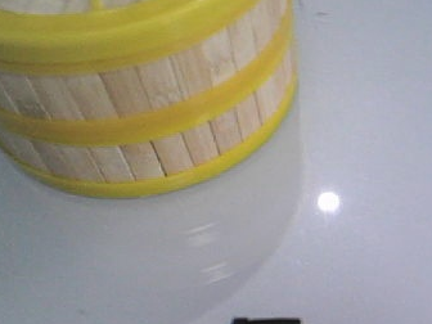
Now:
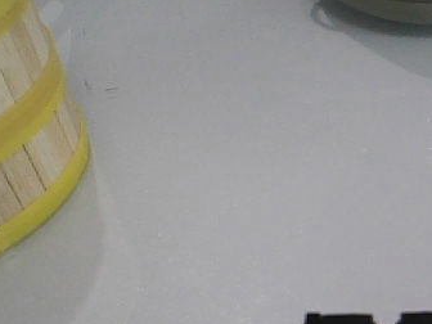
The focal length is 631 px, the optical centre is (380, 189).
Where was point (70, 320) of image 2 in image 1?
[270, 258]
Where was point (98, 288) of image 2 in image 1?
[295, 233]
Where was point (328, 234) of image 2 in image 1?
out of view
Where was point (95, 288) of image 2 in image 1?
[293, 233]
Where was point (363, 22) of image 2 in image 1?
out of view
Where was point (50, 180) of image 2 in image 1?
[267, 117]
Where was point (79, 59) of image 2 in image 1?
out of view
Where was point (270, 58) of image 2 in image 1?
out of view
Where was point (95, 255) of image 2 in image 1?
[295, 198]
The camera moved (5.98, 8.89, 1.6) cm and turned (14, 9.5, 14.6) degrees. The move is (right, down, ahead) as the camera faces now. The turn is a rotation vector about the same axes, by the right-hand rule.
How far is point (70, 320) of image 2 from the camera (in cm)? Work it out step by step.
In image 1: (270, 258)
Lens distortion: small
With the camera's turn undone = (270, 258) rotated by (-14, -9.5, -14.6) degrees = (192, 471)
Shift in y = 471 − 320 = 151 px
Pixels from centre = 471 − 189 = 282 px
Depth = (focal length × move down − pixels from centre × move ahead) ÷ shift = (631 × 8.89 − 282 × 1.6) ÷ 151 = (5609.59 − 451.2) ÷ 151 = 5158.39 ÷ 151 = 34.2 cm
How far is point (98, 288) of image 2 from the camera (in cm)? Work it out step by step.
In image 1: (295, 233)
Lens distortion: small
With the camera's turn undone = (295, 233) rotated by (-14, -9.5, -14.6) degrees = (214, 434)
Shift in y = 434 − 288 = 146 px
Pixels from centre = 434 − 189 = 245 px
Depth = (focal length × move down − pixels from centre × move ahead) ÷ shift = (631 × 8.89 − 245 × 1.6) ÷ 146 = (5609.59 − 392) ÷ 146 = 5217.59 ÷ 146 = 35.7 cm
